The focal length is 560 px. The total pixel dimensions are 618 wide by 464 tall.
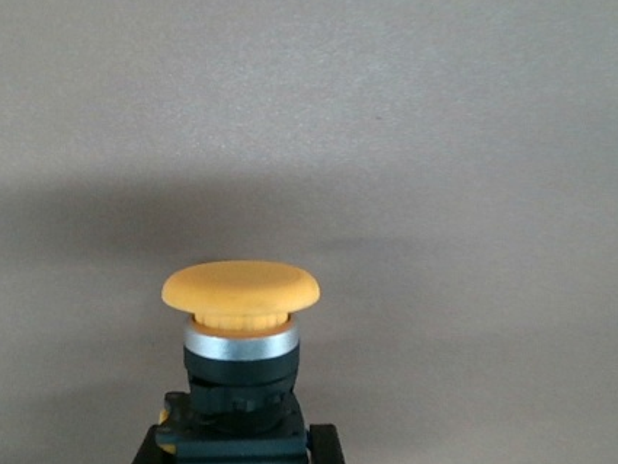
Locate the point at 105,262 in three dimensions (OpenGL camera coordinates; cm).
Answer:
(-6.7, -1.0, -18.1)

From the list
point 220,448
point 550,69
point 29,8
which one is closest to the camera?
point 220,448

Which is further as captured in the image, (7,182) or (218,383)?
(7,182)

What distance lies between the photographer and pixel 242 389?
4.75 inches

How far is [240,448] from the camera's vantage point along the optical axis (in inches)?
4.75

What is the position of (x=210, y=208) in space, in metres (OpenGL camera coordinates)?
(-0.032, 0.008, -0.183)

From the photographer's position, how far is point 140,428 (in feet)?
0.618

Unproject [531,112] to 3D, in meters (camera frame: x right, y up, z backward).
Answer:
(0.074, 0.040, -0.192)

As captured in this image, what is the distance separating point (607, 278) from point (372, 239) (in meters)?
0.086

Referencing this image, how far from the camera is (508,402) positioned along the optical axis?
20.4 cm

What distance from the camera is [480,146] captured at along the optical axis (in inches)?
7.55

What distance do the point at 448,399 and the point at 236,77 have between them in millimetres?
132

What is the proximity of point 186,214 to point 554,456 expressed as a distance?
0.159 meters

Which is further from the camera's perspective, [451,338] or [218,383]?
[451,338]

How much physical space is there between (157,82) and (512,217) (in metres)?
0.126

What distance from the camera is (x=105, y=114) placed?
176 mm

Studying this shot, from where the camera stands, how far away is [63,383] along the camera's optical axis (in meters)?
0.184

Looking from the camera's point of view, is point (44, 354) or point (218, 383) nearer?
point (218, 383)

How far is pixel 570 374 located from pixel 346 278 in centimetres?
9.0

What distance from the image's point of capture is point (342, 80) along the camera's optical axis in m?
0.184

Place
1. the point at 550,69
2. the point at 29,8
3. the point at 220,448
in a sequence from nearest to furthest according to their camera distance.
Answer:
the point at 220,448, the point at 29,8, the point at 550,69

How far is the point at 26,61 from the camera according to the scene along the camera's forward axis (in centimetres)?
17.2
